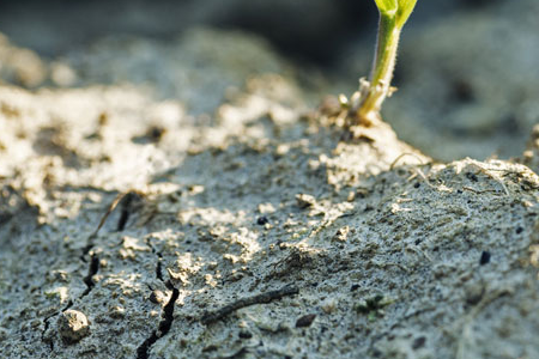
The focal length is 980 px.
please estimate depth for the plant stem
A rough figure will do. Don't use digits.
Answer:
Twelve centimetres.
